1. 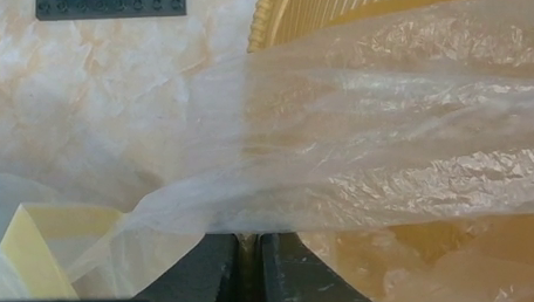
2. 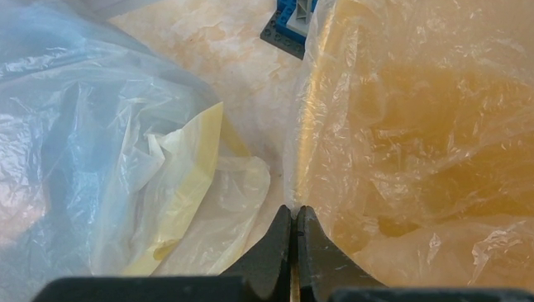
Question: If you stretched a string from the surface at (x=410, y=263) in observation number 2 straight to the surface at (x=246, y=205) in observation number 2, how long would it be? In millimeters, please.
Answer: 219

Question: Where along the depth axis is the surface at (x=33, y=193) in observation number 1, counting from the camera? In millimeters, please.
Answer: 312

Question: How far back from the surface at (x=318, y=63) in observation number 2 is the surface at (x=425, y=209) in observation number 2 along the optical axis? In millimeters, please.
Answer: 74

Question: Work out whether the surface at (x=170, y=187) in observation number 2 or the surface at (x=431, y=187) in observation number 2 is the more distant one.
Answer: surface at (x=170, y=187) in observation number 2

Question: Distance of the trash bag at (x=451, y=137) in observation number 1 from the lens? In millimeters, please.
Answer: 118

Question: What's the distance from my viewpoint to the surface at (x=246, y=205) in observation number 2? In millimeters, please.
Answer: 412

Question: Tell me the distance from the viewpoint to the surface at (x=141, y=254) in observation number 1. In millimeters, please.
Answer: 377

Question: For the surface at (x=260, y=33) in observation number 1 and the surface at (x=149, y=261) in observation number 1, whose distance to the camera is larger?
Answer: surface at (x=149, y=261) in observation number 1

